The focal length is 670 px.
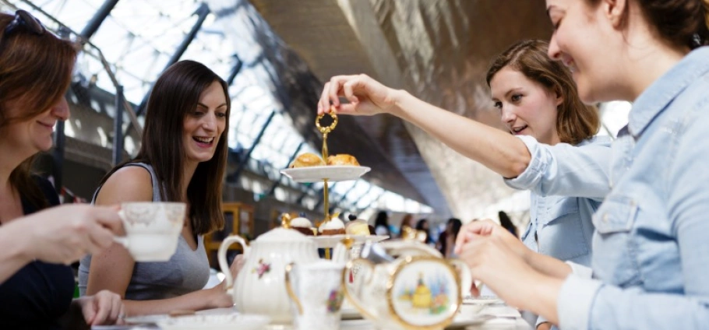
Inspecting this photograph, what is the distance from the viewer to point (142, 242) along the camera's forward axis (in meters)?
1.09

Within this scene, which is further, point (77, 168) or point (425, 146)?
point (425, 146)

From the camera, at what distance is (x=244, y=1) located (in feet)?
22.4

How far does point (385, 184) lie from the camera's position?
22109mm

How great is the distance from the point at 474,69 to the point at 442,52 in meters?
0.88

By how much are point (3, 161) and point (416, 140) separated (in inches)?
377

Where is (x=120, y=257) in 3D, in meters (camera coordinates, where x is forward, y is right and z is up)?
(2.12, -0.74, -0.29)

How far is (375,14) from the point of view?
6266 mm

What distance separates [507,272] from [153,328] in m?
0.64

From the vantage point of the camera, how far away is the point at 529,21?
704 centimetres

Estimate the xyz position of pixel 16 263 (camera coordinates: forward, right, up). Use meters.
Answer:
(1.25, -0.63, -0.18)

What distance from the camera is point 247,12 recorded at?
733 cm

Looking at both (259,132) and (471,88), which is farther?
(259,132)

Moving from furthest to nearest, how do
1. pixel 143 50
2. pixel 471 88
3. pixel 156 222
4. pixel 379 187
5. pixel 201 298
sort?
pixel 379 187 → pixel 143 50 → pixel 471 88 → pixel 201 298 → pixel 156 222

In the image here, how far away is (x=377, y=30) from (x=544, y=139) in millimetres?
4597

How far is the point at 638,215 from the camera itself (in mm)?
1107

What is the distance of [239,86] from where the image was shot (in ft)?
50.8

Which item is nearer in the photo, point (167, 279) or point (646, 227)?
point (646, 227)

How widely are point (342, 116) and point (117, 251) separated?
8662 mm

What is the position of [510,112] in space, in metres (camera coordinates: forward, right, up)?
(2.37, 0.55, 0.19)

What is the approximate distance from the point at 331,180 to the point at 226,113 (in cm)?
113

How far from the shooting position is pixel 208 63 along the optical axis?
46.2 ft

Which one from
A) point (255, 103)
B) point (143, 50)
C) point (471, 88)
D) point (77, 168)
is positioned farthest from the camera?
point (255, 103)
